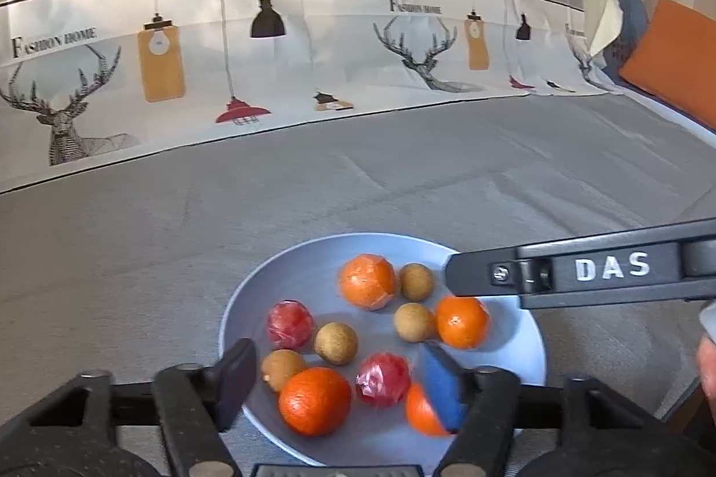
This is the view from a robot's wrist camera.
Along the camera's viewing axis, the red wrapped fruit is 0.22 m out.
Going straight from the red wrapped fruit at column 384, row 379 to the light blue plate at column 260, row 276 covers 0.11 m.
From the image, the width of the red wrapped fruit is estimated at 0.03 m.
